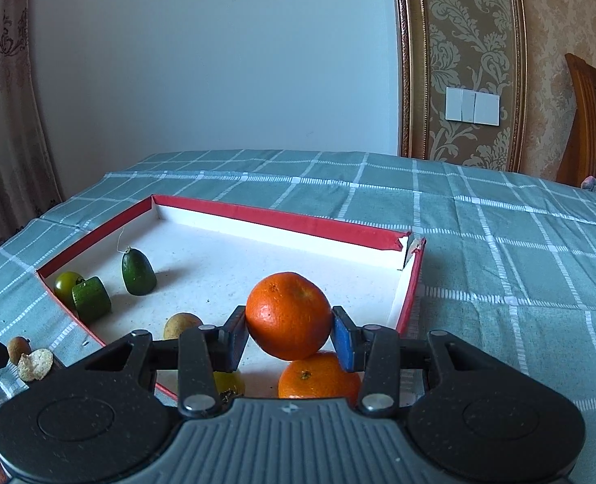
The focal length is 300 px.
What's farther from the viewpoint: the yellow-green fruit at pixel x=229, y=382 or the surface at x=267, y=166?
Of the yellow-green fruit at pixel x=229, y=382 and the surface at x=267, y=166, the one with the larger depth is the surface at x=267, y=166.
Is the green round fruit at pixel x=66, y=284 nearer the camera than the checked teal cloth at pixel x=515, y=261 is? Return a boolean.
true
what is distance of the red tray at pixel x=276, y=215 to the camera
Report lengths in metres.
Along the camera's viewing axis, the red tray at pixel x=276, y=215 is 0.294 m out.
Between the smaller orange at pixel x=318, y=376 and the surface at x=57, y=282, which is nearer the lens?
Out of the surface at x=57, y=282 and the smaller orange at pixel x=318, y=376, closest to the camera is the smaller orange at pixel x=318, y=376.
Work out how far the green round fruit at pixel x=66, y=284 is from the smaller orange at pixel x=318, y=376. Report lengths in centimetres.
The actual distance between the green round fruit at pixel x=66, y=284 and the smaller orange at pixel x=318, y=376 is close to 23.3 cm.
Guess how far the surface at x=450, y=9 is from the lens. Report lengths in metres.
The camera is separated from the surface at x=450, y=9 by 0.529 m.
